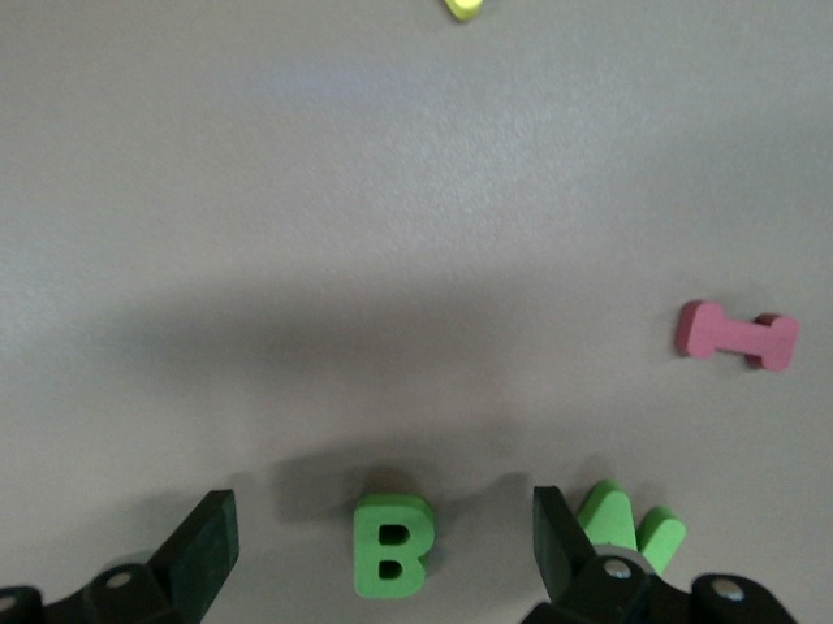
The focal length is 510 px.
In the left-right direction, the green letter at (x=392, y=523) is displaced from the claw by 0.1 in to the right.
